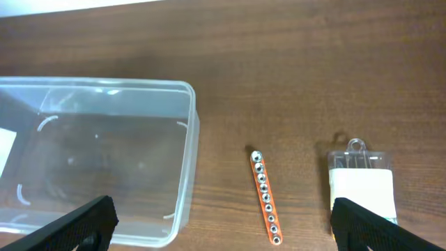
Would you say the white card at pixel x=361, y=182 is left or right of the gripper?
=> right
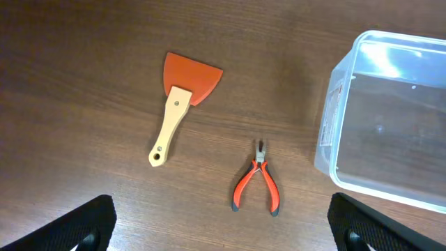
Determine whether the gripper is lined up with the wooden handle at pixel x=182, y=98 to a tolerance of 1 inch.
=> no
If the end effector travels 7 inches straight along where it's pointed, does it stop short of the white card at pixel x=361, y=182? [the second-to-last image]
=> no
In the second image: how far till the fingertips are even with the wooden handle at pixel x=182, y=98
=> roughly 10.6 inches
